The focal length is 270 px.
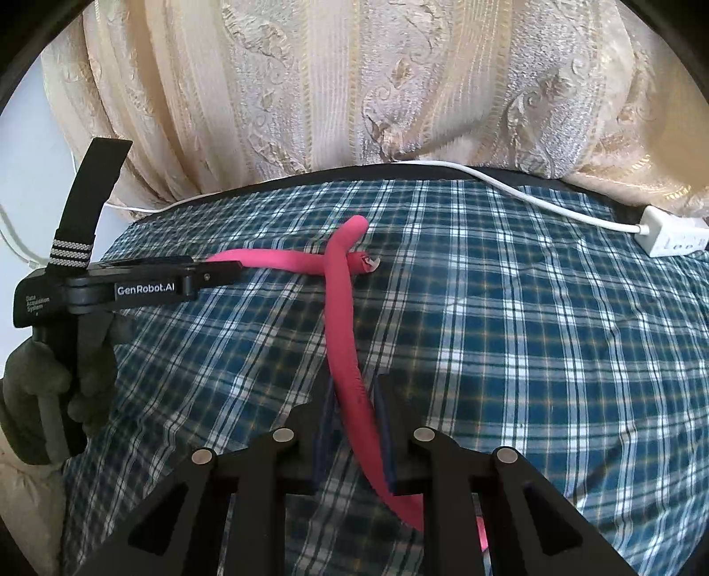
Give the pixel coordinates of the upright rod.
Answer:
(341, 310)

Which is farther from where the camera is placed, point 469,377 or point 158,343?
point 158,343

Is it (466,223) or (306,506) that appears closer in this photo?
(306,506)

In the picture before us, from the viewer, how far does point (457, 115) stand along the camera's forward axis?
0.209m

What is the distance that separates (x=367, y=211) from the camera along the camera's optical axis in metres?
0.248

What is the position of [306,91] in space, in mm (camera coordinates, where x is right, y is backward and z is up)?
(-59, -241, 260)

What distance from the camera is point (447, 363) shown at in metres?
0.138

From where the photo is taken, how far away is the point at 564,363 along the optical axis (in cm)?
11.9

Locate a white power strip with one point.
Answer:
(669, 235)

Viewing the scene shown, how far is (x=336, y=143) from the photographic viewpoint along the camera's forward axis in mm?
293

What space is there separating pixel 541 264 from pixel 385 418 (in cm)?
16.5

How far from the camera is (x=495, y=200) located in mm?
227

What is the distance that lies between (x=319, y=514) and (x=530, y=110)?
1.080 ft

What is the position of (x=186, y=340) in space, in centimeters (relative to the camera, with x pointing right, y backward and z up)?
(-13.6, -18.8, -2.3)

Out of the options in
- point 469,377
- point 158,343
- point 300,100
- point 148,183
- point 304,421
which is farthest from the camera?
point 148,183

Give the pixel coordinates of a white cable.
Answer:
(508, 189)

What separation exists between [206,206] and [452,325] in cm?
41.3

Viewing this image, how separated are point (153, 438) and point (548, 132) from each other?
408mm

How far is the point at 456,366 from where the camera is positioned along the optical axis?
5.33 inches

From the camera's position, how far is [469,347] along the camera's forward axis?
5.53 inches

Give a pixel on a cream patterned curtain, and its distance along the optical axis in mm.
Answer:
(355, 89), 225 mm
